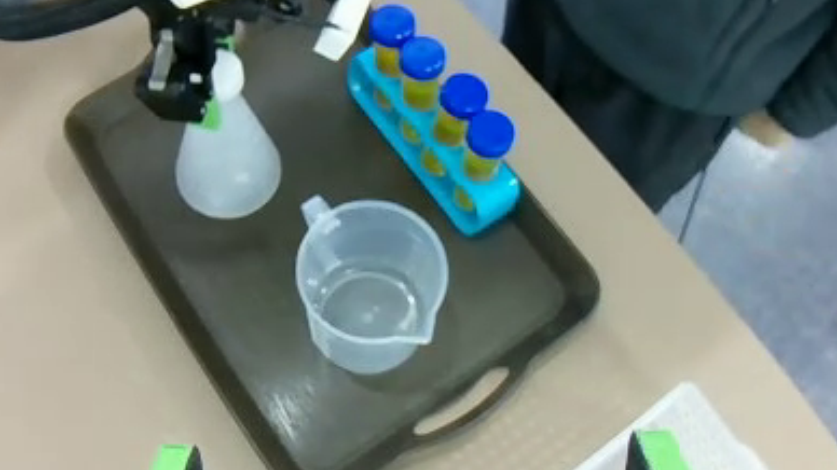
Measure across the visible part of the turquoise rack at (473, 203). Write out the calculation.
True span ≈ 17.4 cm
Opposite edges: (365, 50), (499, 219)
Span in pixels = √((499 − 365)² + (219 − 50)²) = 216 px
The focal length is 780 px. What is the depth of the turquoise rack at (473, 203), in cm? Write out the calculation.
Distance from the camera = focal length × true span / span in pixels = 780 × 17.4 / 216 = 62.8 cm
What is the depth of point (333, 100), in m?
0.667
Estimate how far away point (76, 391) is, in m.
0.560
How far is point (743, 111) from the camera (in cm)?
65.9
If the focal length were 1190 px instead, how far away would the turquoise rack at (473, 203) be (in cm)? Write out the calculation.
Distance from the camera = focal length × true span / span in pixels = 1190 × 17.4 / 216 = 95.9 cm
